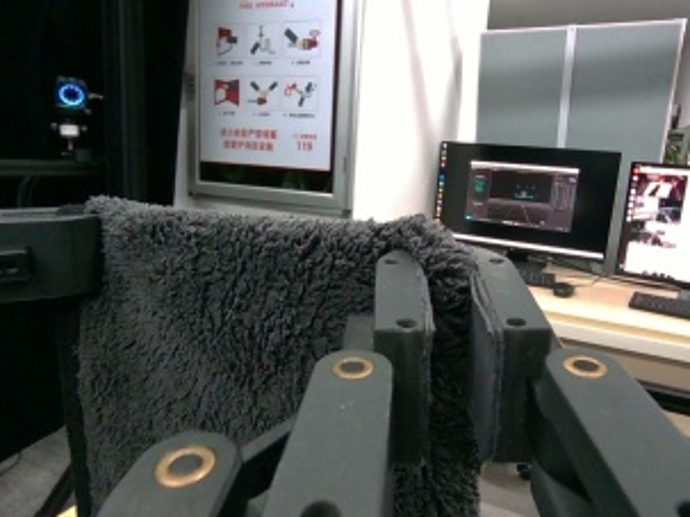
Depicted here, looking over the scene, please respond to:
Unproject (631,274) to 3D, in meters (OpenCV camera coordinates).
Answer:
(0.897, 0.050, 1.455)

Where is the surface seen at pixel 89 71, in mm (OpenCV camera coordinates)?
(-734, -542, 1510)

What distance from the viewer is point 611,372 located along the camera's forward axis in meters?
0.067

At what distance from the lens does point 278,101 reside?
153.5cm

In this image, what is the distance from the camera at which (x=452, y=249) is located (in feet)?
0.352

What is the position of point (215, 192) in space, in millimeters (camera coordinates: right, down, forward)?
(-430, -222, 1716)

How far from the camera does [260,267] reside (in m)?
0.136

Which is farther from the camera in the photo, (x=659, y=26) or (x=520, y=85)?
(x=520, y=85)

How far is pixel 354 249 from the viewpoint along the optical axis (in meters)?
0.120

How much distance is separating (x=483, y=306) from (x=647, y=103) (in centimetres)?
185.8

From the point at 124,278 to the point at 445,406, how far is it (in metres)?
0.112

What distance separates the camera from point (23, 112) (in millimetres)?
1389

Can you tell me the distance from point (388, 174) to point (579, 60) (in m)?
0.822

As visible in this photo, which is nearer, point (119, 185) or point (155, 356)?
point (155, 356)

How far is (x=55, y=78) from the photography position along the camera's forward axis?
144.1 cm

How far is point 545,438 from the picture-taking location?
7.2 centimetres

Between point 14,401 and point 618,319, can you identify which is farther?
point 14,401

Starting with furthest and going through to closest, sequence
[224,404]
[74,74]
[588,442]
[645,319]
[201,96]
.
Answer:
[201,96], [74,74], [645,319], [224,404], [588,442]

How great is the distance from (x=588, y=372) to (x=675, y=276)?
1612mm

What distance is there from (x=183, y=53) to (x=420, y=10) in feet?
2.458

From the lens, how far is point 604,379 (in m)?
0.066

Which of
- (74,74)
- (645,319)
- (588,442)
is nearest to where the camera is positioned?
(588,442)

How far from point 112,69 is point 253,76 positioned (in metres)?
0.385
